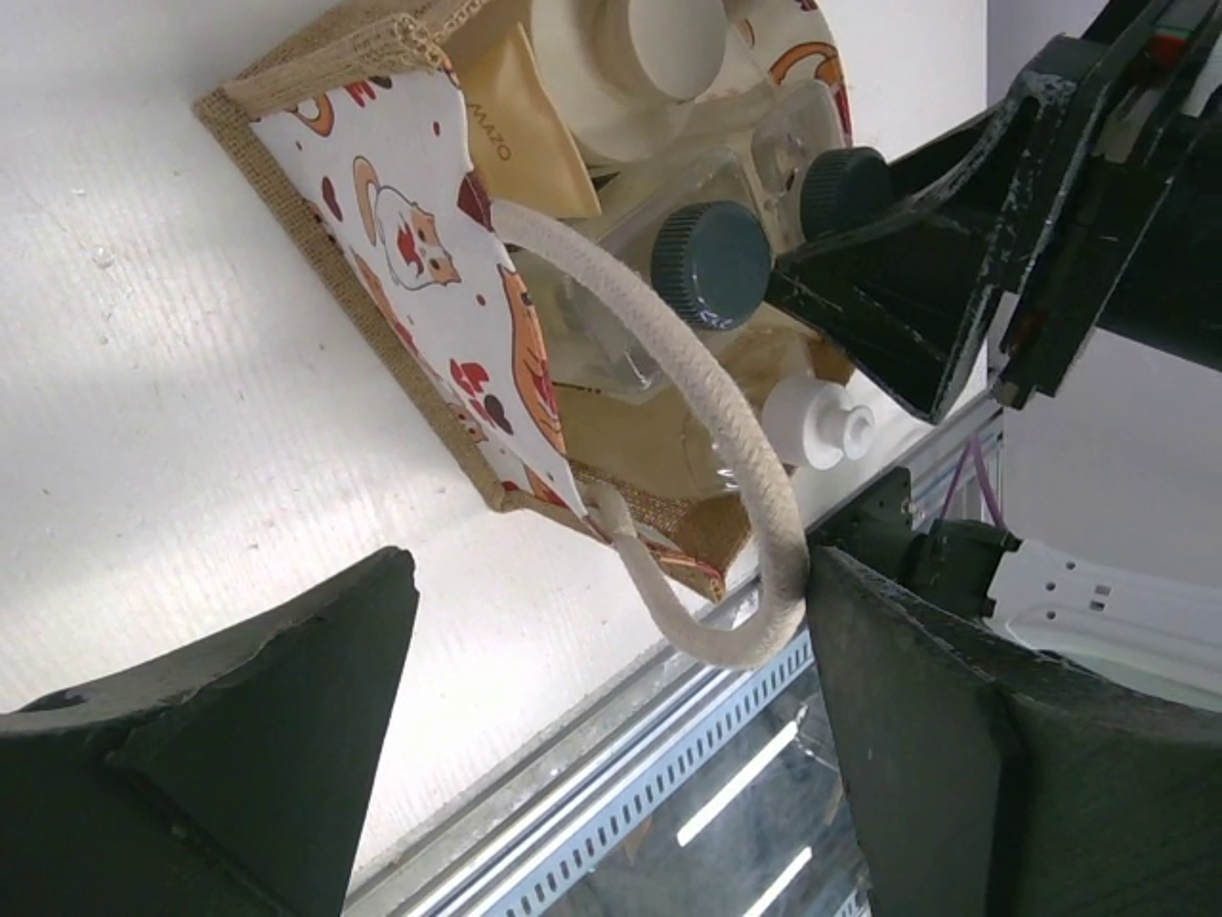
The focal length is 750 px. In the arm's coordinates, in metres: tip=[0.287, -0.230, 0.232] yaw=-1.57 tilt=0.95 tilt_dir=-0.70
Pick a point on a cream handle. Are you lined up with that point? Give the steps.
Cream handle: pixel (749, 488)
Where the gripper would land if lowered straight down: (270, 430)
Error right in the picture ≈ 0.015 m
Error up in the picture ≈ 0.016 m (measured in the arm's xy plane; from this camera angle, the point appears below the landing spot)
Picture right, in the arm's axes = (cos(yaw), sin(yaw)) = (cos(-1.57), sin(-1.57)) = (0.001, -1.000)
Picture up, in the arm's axes = (-sin(yaw), cos(yaw)) = (1.000, 0.001)
Move = error right × picture right + error up × picture up = 0.015 × (0.001, -1.000) + 0.016 × (1.000, 0.001) = (0.016, -0.015) m
New position = tip + move = (0.287, -0.230) + (0.016, -0.015) = (0.303, -0.245) m
Distance to move = √(0.016² + (-0.015)²) = 0.022 m
Lined up (within 0.02 m)? 0.022 ≥ 0.02, so no
